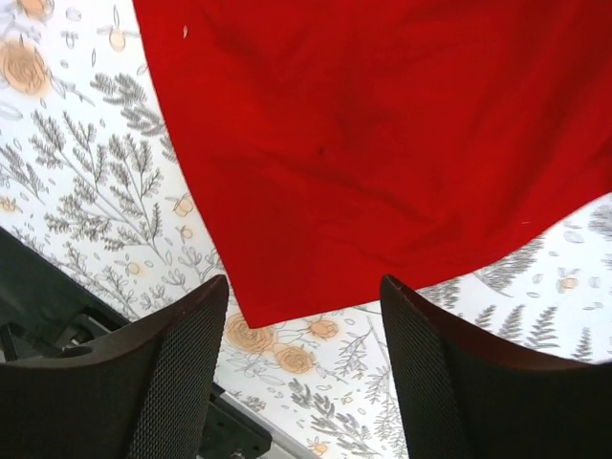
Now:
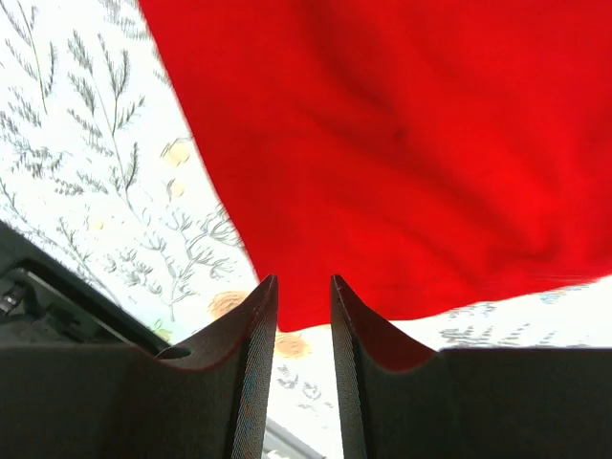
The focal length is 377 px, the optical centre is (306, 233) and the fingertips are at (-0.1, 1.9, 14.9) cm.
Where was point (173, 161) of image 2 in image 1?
[182, 212]
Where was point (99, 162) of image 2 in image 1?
[133, 221]
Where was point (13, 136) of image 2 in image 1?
[77, 211]
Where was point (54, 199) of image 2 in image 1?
[105, 254]
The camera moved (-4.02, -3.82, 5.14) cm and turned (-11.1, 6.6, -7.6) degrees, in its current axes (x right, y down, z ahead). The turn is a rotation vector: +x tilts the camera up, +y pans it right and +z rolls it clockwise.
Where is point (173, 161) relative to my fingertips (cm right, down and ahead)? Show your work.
Match in image 1: (182, 212)
Lens distortion: small
With the camera's turn undone = (182, 212) rotated by (11.1, -6.6, 7.6) degrees = (136, 113)
Shift in y = 113 − 161 = -48 px
Pixels from centre = 113 − 233 = -120 px
Depth = (focal length × move down − pixels from centre × move ahead) / shift = (377 × (-3.82) − (-120) × 5.14) / (-48) = (-1440.14 − (-616.8)) / (-48) = -823.34 / (-48) = 17.2 cm
Right of the camera = (x − centre x) × depth / focal length = (173 − 306) × 17.2 / 377 = -6.1 cm
Down from the camera = (y − centre y) × depth / focal length = (161 − 233) × 17.2 / 377 = -3.3 cm
Offset = (right, down, depth) − fingertips = (-6.1, -3.3, 17.2) − (-0.1, 1.9, 14.9) = (-6.0, -5.2, 2.3) cm
Between the fingers? no
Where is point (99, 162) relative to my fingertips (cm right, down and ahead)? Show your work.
Match in image 1: (133, 221)
Lens distortion: small
With the camera's turn undone = (133, 221) rotated by (11.1, -6.6, 7.6) degrees = (79, 115)
Shift in y = 115 − 162 = -47 px
Pixels from centre = 115 − 233 = -118 px
Depth = (focal length × move down − pixels from centre × move ahead) / shift = (377 × (-3.82) − (-118) × 5.14) / (-47) = (-1440.14 − (-606.52)) / (-47) = -833.62 / (-47) = 17.7 cm
Right of the camera = (x − centre x) × depth / focal length = (99 − 306) × 17.7 / 377 = -9.7 cm
Down from the camera = (y − centre y) × depth / focal length = (162 − 233) × 17.7 / 377 = -3.3 cm
Offset = (right, down, depth) − fingertips = (-9.7, -3.3, 17.7) − (-0.1, 1.9, 14.9) = (-9.6, -5.2, 2.8) cm
Between the fingers? no
